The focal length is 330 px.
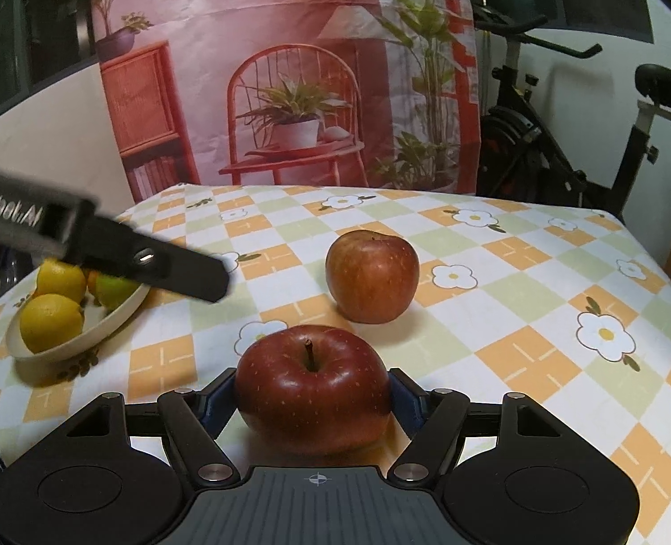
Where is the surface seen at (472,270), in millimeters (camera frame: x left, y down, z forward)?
(-120, -3, 276)

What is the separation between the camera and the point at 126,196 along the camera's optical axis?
3.517ft

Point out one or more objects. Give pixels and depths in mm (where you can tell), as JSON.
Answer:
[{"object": "dark red apple", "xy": [312, 389], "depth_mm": 107}, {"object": "exercise bike", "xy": [552, 133]}]

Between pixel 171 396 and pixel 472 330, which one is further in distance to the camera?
pixel 472 330

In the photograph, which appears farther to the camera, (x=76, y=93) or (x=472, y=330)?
(x=76, y=93)

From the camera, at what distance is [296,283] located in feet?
0.941

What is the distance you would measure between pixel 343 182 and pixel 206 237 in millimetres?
745

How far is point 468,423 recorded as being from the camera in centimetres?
8.5

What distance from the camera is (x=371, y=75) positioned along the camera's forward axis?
92.8 cm

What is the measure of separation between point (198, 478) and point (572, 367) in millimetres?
218

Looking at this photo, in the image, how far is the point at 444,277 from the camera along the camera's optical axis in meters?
0.272

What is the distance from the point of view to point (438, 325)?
0.728 feet

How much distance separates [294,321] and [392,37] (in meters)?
1.050

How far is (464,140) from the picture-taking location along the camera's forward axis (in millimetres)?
1141

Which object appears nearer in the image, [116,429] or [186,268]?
[116,429]

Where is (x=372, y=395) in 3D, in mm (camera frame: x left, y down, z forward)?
(-14, 44, 112)

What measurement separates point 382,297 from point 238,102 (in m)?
0.864

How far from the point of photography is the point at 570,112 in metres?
1.006
